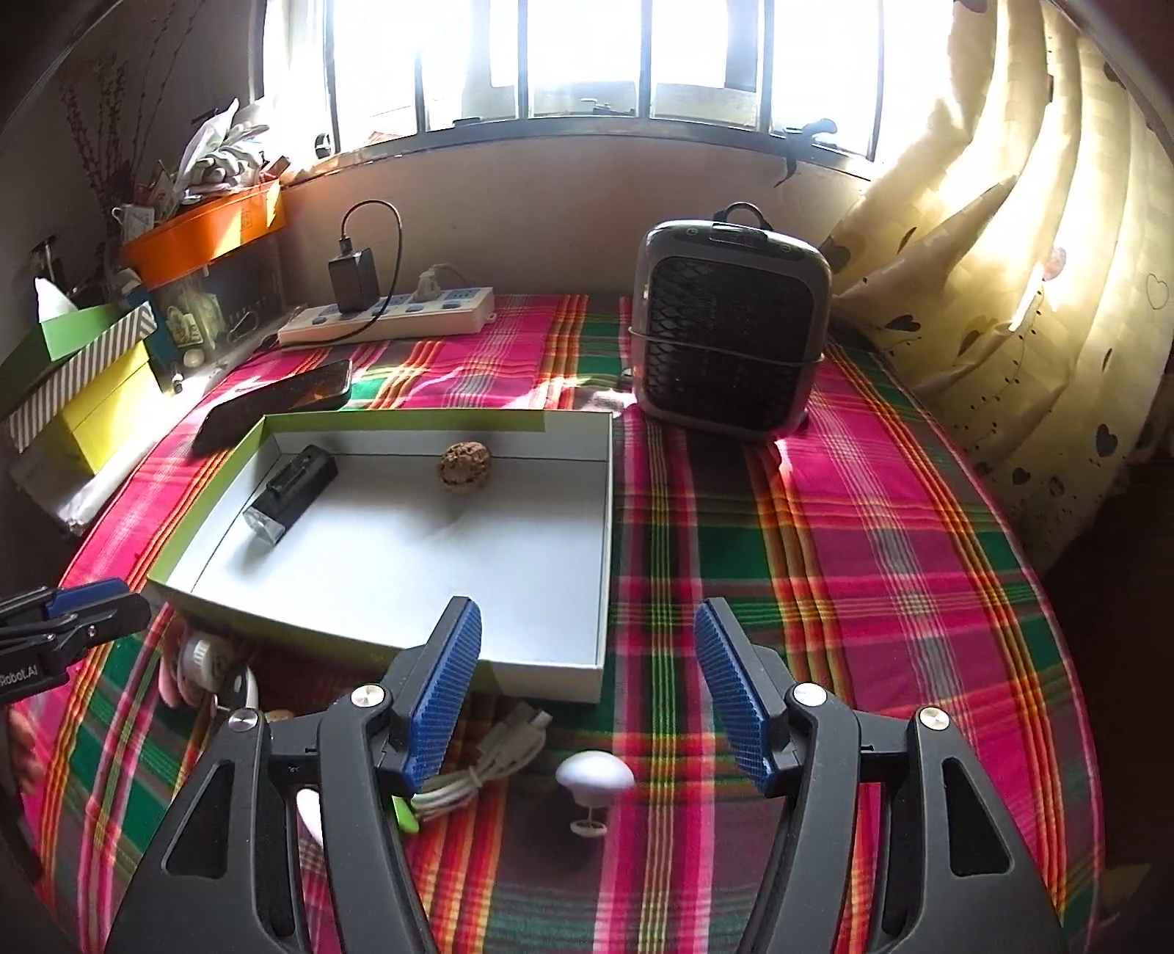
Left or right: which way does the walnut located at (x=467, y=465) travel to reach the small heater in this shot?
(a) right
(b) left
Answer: a
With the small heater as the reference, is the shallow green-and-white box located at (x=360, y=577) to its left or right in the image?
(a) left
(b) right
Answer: a
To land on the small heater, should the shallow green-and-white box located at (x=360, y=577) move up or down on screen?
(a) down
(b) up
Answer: b
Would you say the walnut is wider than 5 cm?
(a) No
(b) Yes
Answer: a
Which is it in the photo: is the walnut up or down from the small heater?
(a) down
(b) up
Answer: a
